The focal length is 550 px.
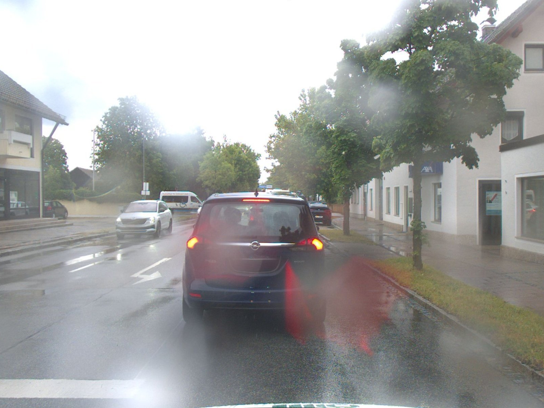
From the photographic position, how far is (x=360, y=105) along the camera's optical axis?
24964mm

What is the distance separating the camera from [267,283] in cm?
618

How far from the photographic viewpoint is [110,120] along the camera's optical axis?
5196 centimetres

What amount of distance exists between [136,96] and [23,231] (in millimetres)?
27705

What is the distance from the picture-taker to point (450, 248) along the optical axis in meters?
18.2

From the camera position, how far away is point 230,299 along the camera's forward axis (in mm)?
6182

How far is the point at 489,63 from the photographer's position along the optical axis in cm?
1080

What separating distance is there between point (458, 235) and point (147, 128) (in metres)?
37.8

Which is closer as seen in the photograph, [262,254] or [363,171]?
[262,254]

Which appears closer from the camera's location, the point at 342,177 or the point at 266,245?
the point at 266,245

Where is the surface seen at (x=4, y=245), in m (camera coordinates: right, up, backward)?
(-9.65, -1.42, -20.10)

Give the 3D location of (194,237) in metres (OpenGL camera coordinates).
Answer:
(-0.89, -0.37, -6.41)

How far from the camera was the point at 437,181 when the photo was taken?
23.0m

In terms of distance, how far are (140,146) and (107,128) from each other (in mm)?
3981

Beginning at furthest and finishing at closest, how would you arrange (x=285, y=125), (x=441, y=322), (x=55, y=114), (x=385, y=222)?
(x=285, y=125) > (x=385, y=222) > (x=55, y=114) > (x=441, y=322)

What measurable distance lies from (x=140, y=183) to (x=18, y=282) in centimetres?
4088

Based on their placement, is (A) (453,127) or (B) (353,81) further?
(B) (353,81)

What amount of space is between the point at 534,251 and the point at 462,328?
26.1ft

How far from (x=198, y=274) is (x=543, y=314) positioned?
4.79 metres

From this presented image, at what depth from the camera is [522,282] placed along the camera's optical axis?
1048 cm

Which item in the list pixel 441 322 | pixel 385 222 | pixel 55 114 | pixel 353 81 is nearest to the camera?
pixel 441 322

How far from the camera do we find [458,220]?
66.1 ft

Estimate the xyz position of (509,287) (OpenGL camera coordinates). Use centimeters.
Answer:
(437, -146, -1001)
